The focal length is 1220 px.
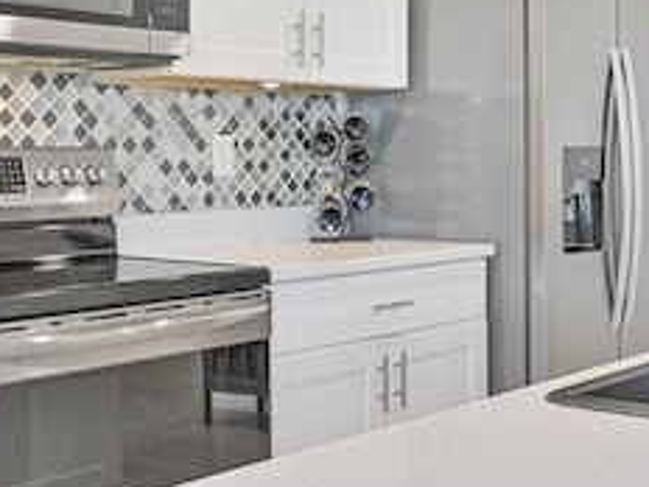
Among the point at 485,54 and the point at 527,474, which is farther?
the point at 485,54

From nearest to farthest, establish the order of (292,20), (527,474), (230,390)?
(527,474)
(230,390)
(292,20)

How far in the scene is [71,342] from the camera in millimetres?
2438

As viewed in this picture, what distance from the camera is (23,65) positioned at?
3029mm

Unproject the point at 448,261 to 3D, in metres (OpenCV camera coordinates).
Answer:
(0.34, 0.05, 3.36)

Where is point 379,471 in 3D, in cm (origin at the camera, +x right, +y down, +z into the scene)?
(5, 21, 112)

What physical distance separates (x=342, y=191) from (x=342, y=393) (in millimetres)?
950

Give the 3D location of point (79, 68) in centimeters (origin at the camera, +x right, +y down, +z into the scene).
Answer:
(-58, -43, 306)

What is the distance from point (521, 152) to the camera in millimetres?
3410

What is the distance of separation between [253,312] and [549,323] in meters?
0.98

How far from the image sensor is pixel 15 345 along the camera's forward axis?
2.35 m

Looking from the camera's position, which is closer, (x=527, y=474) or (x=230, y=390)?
(x=527, y=474)

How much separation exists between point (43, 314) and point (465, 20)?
5.53ft

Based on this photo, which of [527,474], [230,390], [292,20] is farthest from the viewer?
[292,20]

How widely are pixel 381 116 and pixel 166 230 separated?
81cm

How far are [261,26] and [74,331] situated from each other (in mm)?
1120

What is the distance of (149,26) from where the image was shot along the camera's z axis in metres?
2.92

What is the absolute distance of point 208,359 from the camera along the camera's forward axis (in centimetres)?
275

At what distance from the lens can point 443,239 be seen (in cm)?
361

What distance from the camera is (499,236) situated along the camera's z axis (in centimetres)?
347

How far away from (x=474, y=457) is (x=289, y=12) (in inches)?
90.9

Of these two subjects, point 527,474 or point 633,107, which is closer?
point 527,474

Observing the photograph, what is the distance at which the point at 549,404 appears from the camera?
1.38 meters
